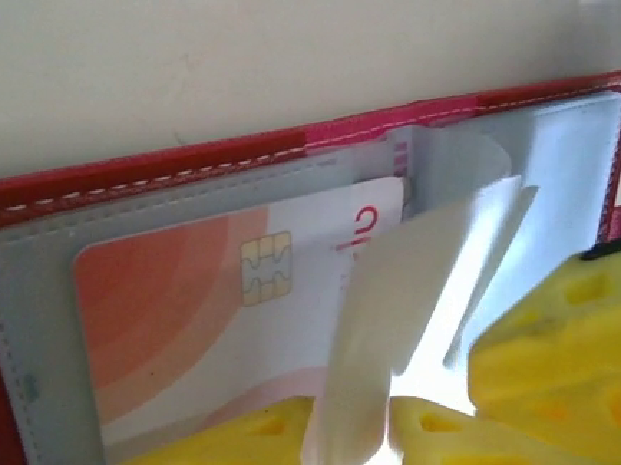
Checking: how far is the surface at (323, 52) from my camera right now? roughly 8.8 centimeters
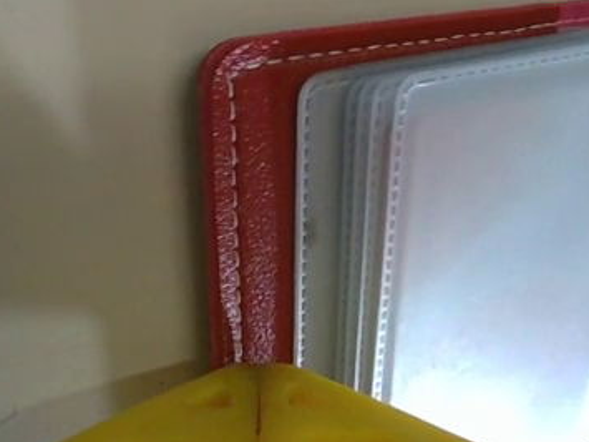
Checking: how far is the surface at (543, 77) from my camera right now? roughly 9.3 centimeters
